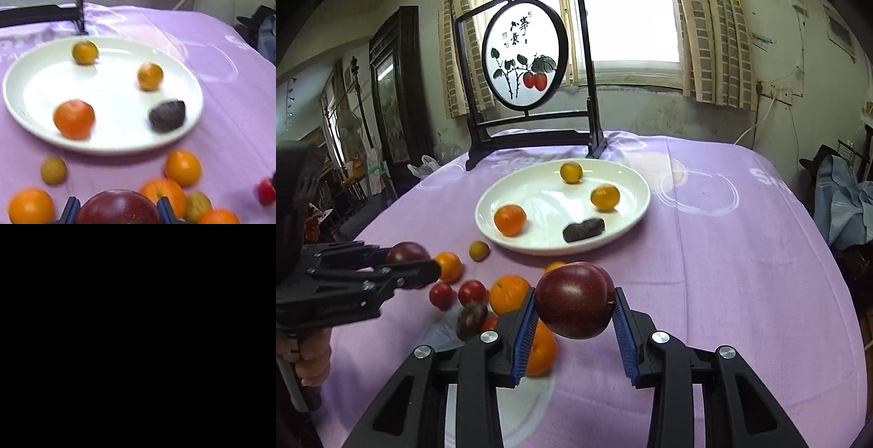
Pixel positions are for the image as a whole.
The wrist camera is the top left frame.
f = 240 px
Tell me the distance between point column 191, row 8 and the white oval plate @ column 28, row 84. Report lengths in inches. 43.3
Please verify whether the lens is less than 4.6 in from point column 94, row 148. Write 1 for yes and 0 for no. 0
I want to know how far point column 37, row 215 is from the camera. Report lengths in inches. 6.1
